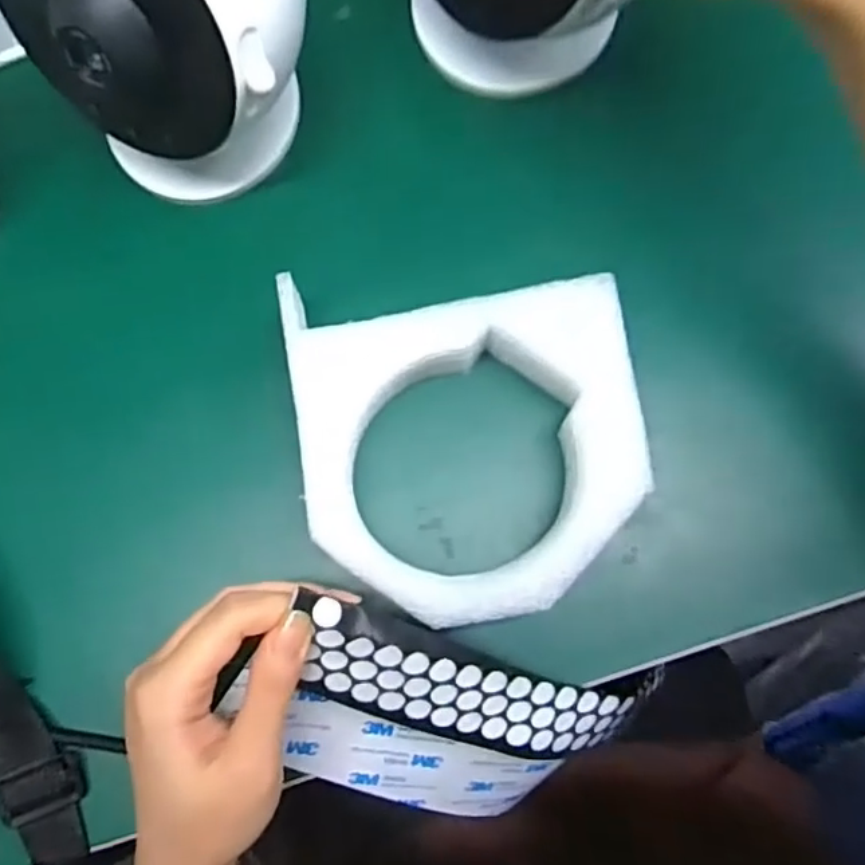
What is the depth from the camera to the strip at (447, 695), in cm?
29.4
